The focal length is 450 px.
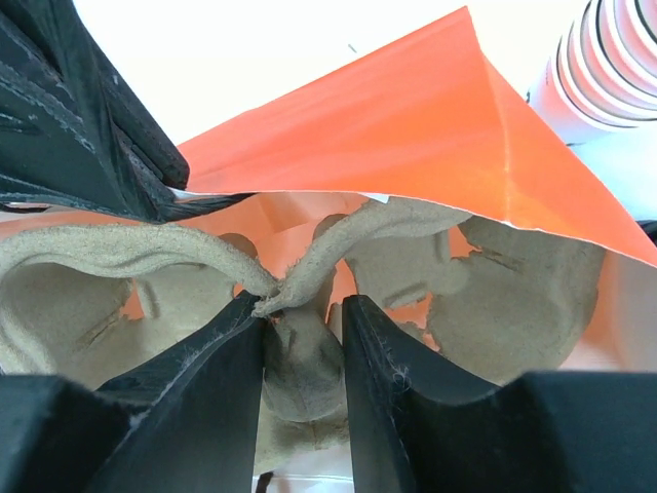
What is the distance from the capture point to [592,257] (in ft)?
0.444

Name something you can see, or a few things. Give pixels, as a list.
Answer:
- brown pulp cup carrier [86, 277]

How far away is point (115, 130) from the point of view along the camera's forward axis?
96mm

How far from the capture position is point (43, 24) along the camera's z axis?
0.084 metres

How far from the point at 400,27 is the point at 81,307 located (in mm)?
353

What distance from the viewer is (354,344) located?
10.1 centimetres

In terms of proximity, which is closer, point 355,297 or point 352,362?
point 352,362

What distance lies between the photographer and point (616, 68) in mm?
217

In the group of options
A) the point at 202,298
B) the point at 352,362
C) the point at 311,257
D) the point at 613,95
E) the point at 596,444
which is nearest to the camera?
the point at 596,444

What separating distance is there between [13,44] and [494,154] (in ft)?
0.328

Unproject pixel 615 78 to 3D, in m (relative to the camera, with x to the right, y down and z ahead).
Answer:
(0.140, -0.082, 0.220)

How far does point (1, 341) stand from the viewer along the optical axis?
5.23 inches

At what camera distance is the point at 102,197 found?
103 mm

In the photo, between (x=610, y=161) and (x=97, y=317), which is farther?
(x=610, y=161)

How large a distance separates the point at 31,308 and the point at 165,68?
34.6 centimetres

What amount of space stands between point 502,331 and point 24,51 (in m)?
0.153

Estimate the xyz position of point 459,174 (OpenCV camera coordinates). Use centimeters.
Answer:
(2.9, -1.6, 10.0)

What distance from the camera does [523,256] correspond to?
0.480ft
